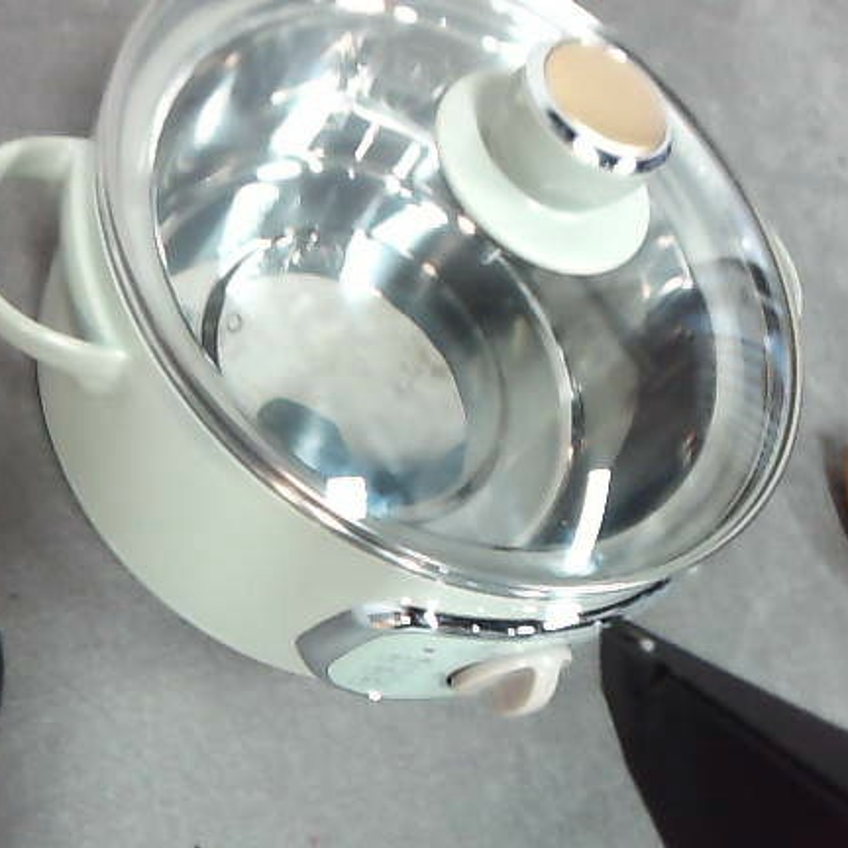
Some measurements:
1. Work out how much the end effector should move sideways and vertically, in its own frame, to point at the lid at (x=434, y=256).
5.7 centimeters to the right, 2.5 centimeters up
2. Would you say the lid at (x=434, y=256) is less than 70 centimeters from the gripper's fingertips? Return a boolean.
True
